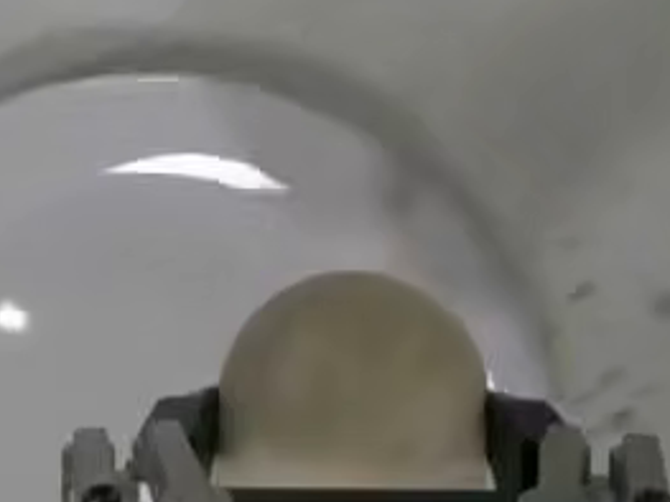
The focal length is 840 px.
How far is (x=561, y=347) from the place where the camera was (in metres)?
0.378

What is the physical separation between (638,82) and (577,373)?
132 mm

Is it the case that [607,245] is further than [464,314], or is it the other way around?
[607,245]

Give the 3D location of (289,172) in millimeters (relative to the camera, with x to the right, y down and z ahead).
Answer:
(-19, -32, 335)

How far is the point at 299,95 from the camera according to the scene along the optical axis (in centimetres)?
34.7

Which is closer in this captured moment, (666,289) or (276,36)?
(276,36)

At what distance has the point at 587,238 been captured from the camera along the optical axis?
374mm

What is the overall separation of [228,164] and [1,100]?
0.089 metres

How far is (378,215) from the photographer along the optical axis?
339mm

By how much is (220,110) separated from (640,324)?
0.212 meters

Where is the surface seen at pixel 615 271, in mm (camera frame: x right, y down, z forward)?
(125, 9, 378)

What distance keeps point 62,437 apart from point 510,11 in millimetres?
260

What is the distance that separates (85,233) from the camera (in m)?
0.331

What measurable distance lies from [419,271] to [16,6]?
0.637 ft

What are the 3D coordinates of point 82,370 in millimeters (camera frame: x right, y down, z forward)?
(-103, 48, 339)

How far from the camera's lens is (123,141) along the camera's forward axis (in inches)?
12.71

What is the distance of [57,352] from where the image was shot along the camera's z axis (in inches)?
13.25

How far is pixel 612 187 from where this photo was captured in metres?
0.374

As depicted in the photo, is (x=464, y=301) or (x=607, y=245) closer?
(x=464, y=301)

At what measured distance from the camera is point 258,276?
34.5 centimetres

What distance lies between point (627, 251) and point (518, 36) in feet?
0.353
